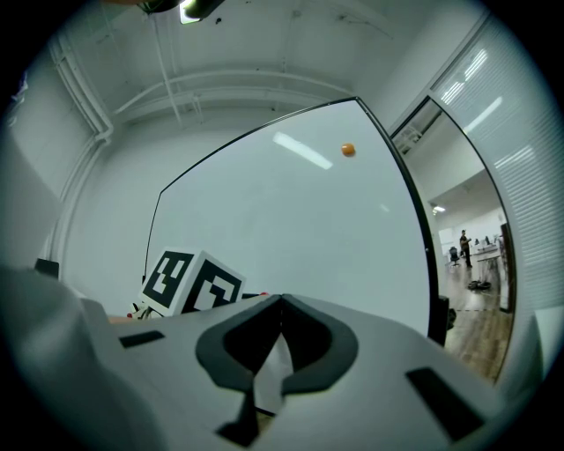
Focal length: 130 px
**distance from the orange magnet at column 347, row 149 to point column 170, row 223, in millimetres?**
Around 723 mm, point to point.

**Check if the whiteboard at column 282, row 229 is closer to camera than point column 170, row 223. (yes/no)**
yes

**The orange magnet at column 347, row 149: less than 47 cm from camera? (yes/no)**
yes

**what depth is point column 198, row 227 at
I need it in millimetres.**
Around 396 mm.

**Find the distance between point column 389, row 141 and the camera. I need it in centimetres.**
Its depth is about 22.6 cm.

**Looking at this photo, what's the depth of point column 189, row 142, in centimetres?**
The depth is 127.3 cm.

